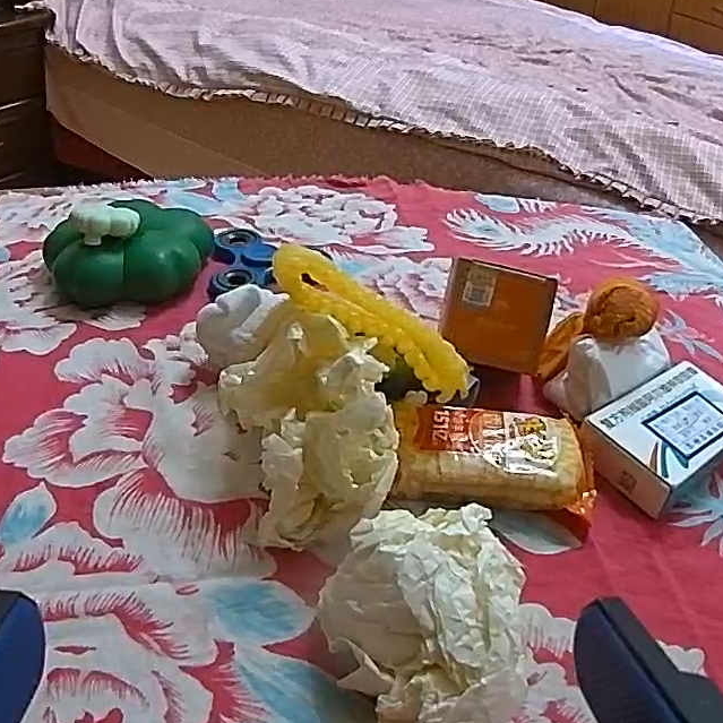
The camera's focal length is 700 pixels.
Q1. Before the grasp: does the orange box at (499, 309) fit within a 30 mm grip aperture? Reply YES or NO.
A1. NO

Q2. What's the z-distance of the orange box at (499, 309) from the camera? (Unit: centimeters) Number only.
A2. 28.5

